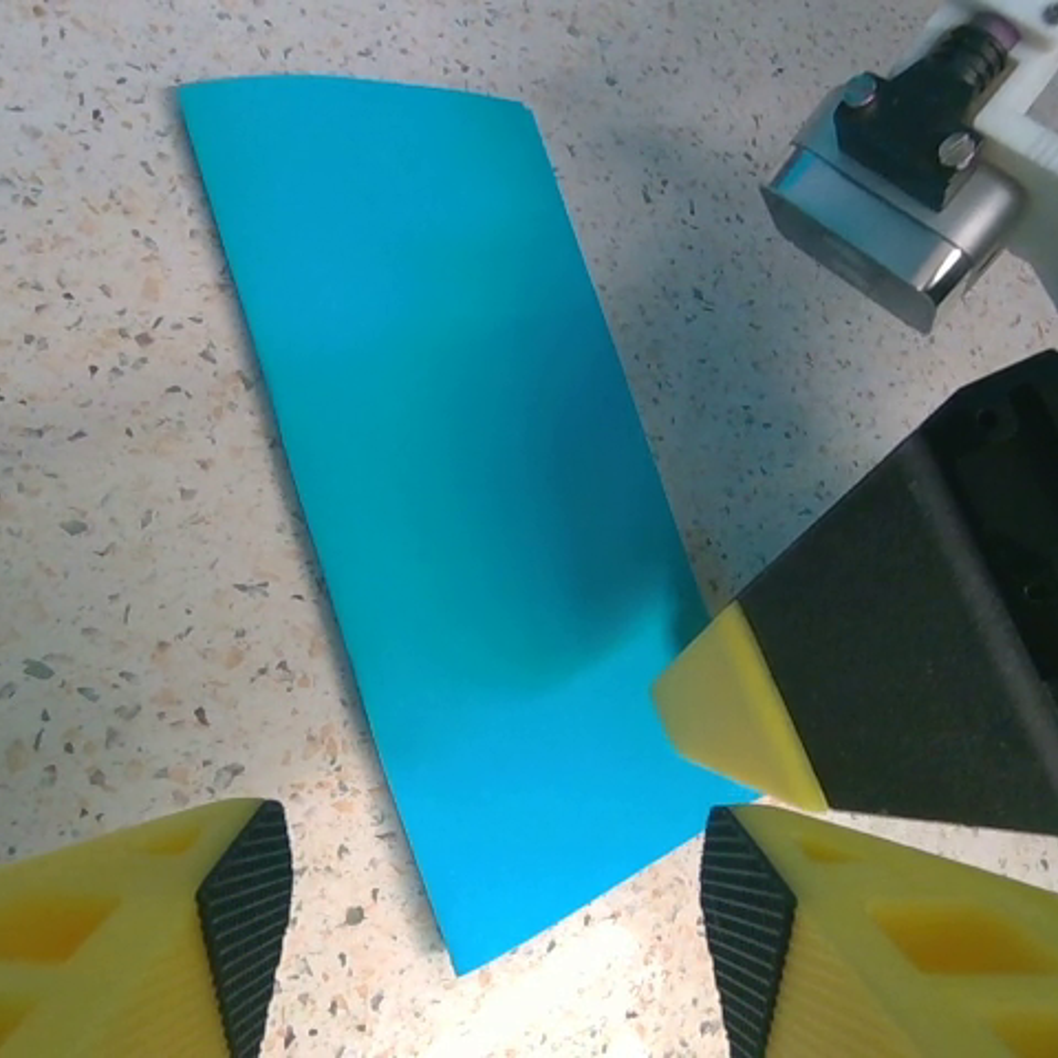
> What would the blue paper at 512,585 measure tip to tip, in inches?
7.8 in
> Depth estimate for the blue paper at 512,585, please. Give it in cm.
19.5 cm
